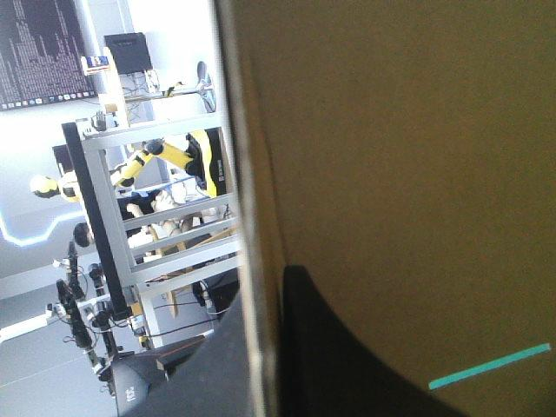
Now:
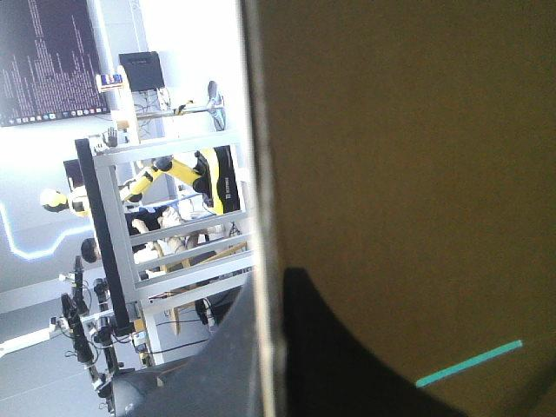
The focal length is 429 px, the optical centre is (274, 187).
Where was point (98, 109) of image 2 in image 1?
[85, 93]
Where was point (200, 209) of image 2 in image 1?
[193, 192]
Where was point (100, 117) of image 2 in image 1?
[87, 101]
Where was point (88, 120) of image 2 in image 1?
[75, 104]
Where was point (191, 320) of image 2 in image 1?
[189, 302]
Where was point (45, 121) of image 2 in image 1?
[31, 106]
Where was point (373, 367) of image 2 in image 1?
on the gripper
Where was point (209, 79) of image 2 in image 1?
[198, 59]
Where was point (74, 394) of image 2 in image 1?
[74, 378]
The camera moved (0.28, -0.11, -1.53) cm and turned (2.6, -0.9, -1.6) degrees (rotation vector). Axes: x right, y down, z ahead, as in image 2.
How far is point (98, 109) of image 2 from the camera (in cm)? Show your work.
Same point in image 1: (85, 93)
Lens distortion: small
Without the rotation = (85, 93) rotated by (-2.6, 0.9, 1.6) degrees = (97, 109)
Parallax in x = 97 − 98 = -1 px, too small to triangulate
Depth by eye ≈ 457.9 cm
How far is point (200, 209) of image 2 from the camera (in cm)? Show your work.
Same point in image 1: (193, 192)
Lens distortion: small
Without the rotation = (193, 192) rotated by (-2.6, 0.9, 1.6) degrees = (199, 209)
Parallax in x = 199 − 200 = -1 px, too small to triangulate
Depth by eye ≈ 421.2 cm
